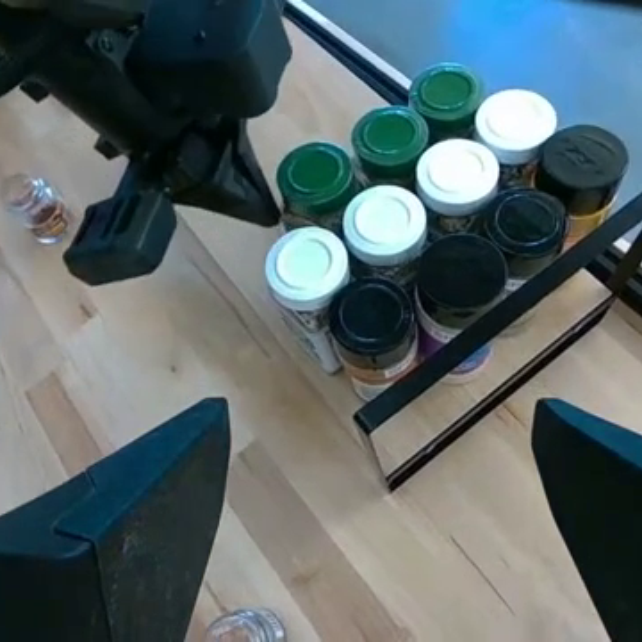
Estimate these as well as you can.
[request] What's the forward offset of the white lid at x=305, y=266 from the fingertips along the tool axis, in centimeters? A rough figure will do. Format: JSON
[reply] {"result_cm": 20}
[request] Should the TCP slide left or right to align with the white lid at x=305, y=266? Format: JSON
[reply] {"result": "left"}
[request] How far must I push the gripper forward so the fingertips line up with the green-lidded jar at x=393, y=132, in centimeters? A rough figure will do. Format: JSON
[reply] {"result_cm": 26}
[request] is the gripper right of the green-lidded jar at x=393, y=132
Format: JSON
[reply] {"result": false}
